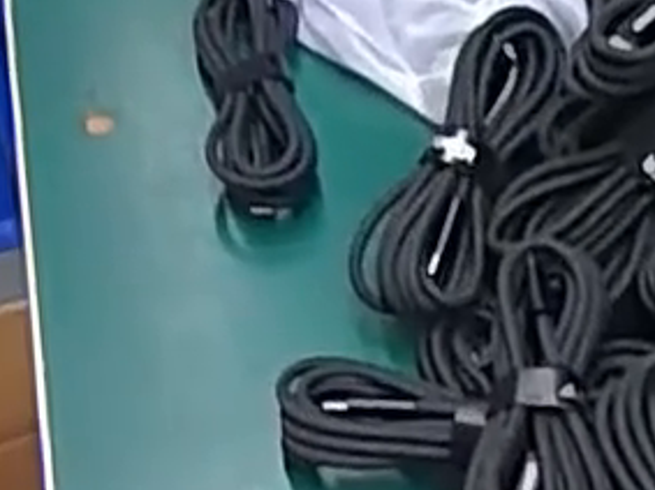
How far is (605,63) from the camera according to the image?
403 millimetres

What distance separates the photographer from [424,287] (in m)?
0.427

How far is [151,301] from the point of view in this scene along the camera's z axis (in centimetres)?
48.1

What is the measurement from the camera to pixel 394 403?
15.60 inches

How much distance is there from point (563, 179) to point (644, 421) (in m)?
0.100

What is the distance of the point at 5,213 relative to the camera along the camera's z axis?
1.439m

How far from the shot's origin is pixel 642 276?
419 millimetres

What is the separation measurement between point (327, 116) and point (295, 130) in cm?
5.4

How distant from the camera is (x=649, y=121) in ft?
1.397

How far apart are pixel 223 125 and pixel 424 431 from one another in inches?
5.92

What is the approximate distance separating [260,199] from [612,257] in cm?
11.7

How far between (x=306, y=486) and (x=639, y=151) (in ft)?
0.459

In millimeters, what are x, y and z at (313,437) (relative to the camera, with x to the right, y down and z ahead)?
(-4, 55, 404)

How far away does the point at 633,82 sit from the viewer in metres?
0.406

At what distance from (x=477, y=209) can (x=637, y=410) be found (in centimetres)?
10.0

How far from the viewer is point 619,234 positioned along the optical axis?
42.9 centimetres

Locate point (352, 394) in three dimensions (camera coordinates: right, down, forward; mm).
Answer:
(7, 42, 402)

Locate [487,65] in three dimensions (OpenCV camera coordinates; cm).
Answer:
(5.2, -5.9, 46.8)
